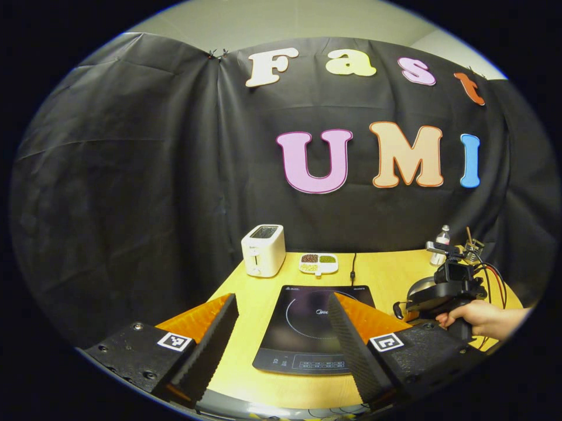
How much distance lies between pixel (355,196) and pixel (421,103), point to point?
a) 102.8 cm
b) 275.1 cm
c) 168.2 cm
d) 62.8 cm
d) 62.8 cm
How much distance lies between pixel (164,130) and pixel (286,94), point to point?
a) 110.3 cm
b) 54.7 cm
b) 54.7 cm
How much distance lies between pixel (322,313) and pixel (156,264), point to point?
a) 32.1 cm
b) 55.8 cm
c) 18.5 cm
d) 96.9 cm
b) 55.8 cm
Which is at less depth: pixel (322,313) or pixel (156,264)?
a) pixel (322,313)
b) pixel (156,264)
a) pixel (322,313)
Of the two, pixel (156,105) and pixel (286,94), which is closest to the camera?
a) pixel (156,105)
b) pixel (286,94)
a) pixel (156,105)
